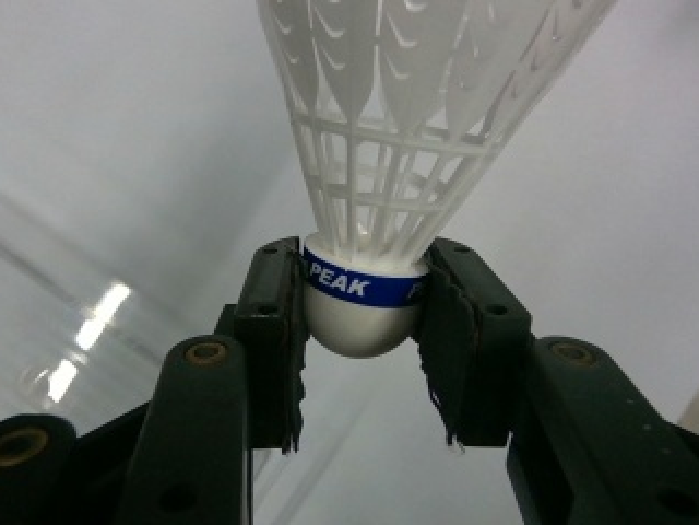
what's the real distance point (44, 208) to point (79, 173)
2.9 cm
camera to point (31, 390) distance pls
26.0 cm
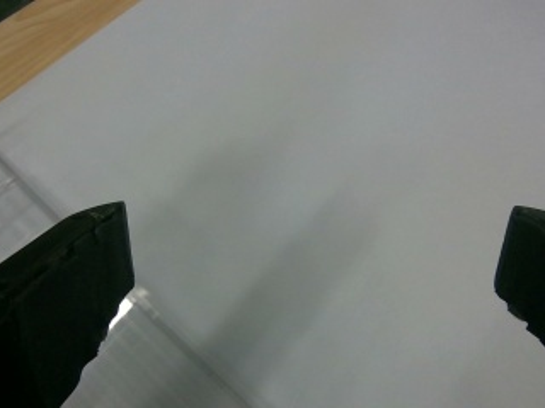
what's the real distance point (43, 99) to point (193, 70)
11.1 cm
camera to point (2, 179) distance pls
24.8 cm
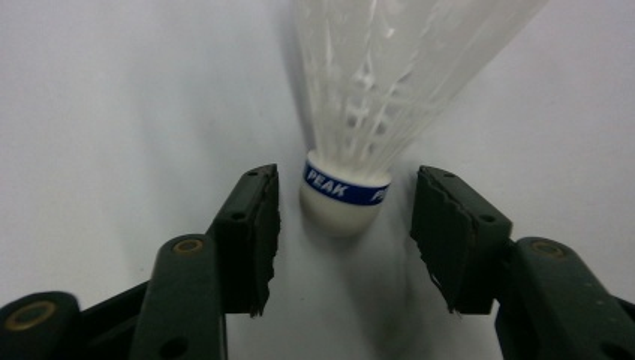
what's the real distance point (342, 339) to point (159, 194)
8.7 cm
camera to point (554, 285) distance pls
5.5 cm
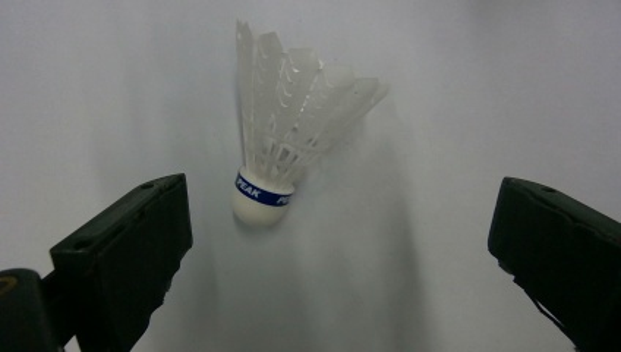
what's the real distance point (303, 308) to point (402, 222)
6.2 cm
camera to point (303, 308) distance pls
15.2 cm
